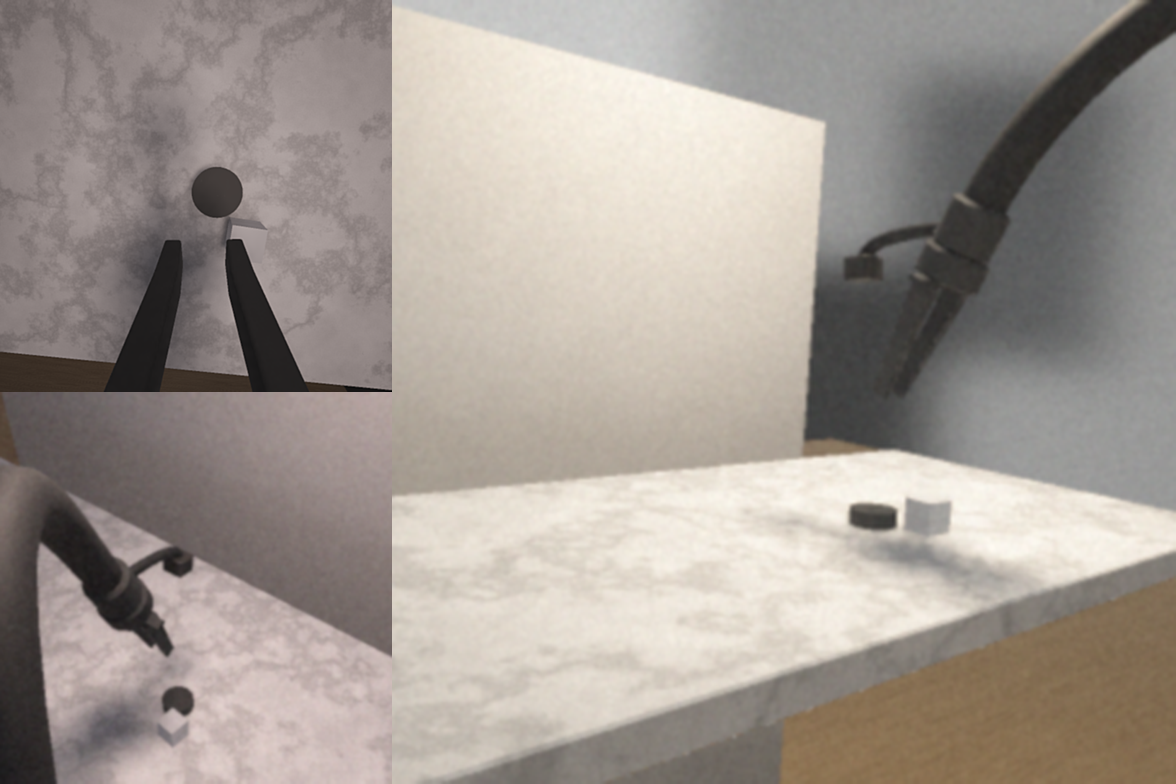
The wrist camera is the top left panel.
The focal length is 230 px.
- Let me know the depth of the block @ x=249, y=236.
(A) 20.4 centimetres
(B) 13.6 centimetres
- (A) 20.4 centimetres
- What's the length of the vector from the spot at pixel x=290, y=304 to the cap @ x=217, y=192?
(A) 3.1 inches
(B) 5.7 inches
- (B) 5.7 inches
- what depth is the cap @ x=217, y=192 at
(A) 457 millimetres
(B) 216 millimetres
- (B) 216 millimetres
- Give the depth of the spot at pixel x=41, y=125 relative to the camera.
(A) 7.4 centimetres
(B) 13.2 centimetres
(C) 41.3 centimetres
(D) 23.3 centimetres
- (D) 23.3 centimetres
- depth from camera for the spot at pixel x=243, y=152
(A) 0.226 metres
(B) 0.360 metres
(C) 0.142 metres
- (A) 0.226 metres
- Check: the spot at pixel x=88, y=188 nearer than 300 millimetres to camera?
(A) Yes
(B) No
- (A) Yes
